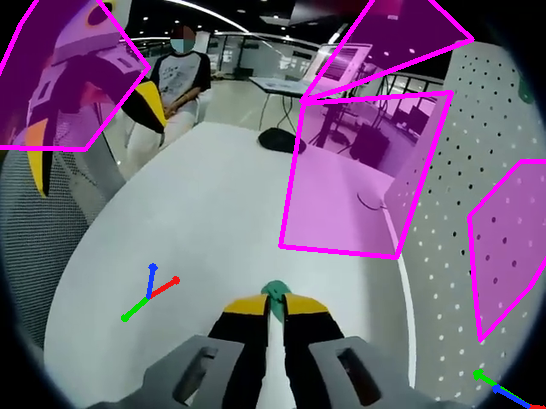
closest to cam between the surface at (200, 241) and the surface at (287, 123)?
The surface at (200, 241).

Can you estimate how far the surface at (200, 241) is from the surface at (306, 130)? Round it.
306 centimetres.

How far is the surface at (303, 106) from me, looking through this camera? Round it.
404 centimetres.

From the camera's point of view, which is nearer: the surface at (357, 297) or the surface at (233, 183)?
The surface at (357, 297).

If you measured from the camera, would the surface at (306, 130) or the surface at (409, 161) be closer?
The surface at (409, 161).

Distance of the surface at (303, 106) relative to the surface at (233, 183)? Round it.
467 centimetres.

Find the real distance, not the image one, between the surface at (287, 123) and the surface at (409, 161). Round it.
304 centimetres.

